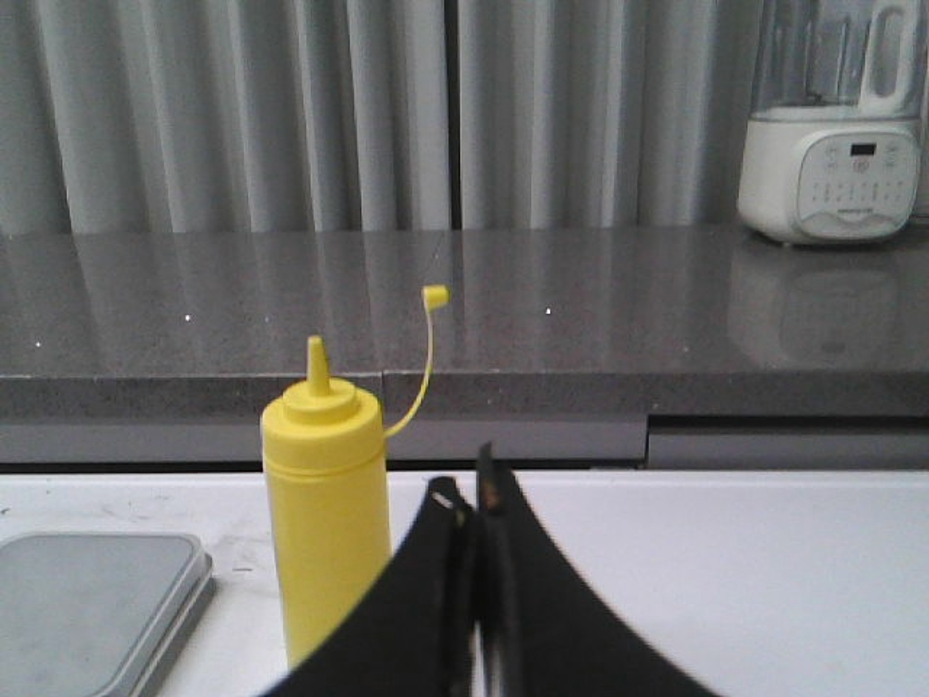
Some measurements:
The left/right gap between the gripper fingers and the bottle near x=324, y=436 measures 7.0 cm to the left.
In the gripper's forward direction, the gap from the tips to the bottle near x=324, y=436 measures 20.8 cm.
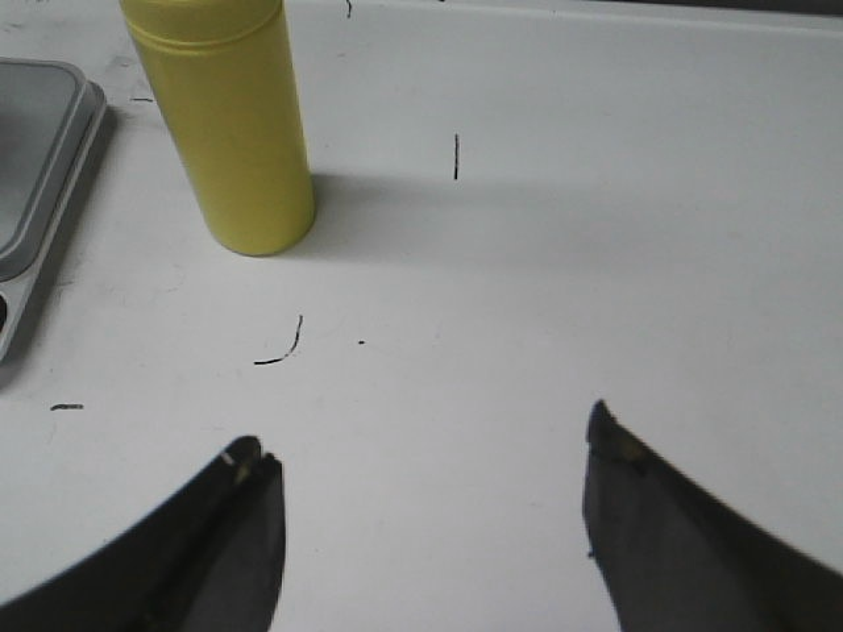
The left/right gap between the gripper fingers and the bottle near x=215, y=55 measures 8.2 cm to the left.
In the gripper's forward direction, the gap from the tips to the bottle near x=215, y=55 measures 16.9 cm.
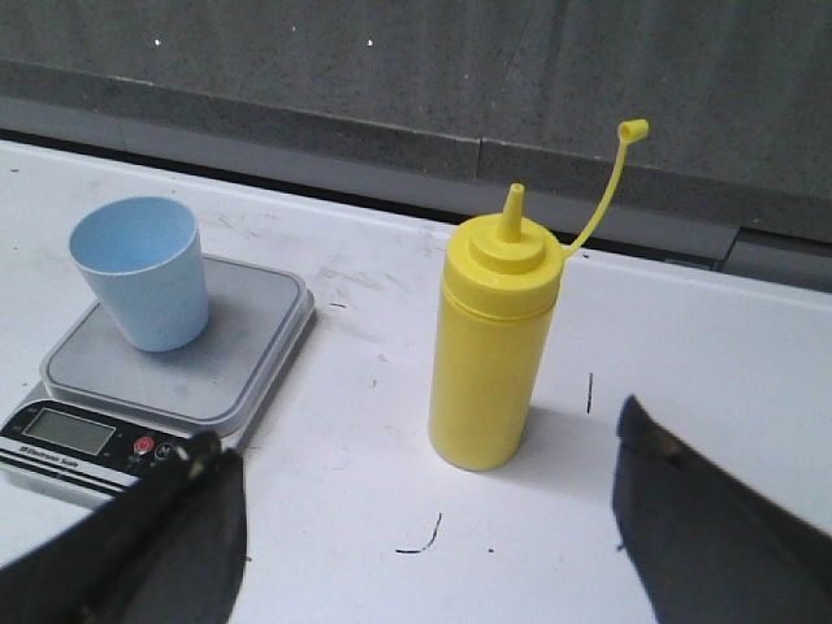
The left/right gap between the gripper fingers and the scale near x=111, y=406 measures 19.9 cm to the left.
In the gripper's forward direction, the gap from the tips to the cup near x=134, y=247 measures 31.2 cm.
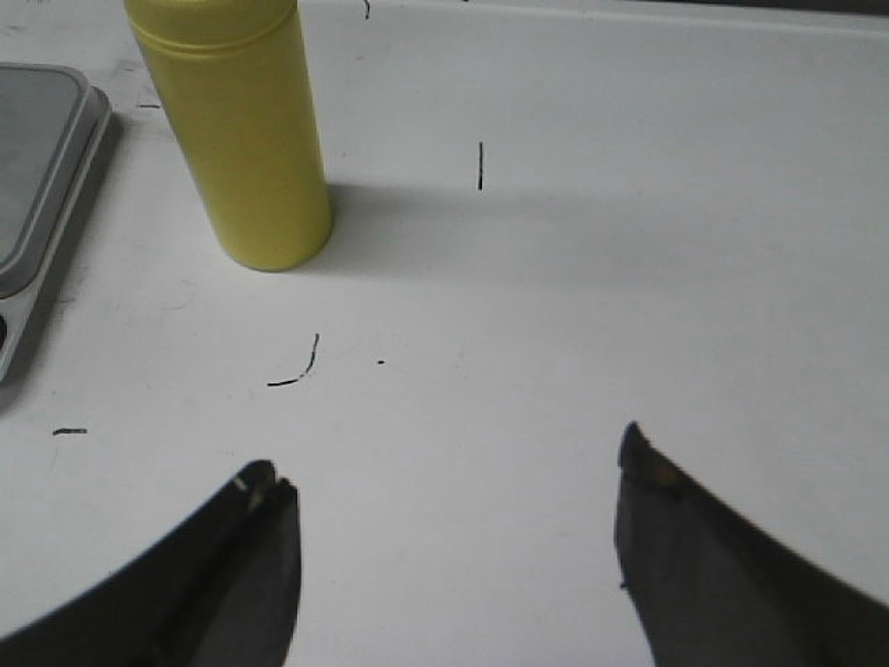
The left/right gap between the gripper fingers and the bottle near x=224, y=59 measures 8.3 cm to the left.
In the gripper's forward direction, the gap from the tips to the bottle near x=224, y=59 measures 16.8 cm.
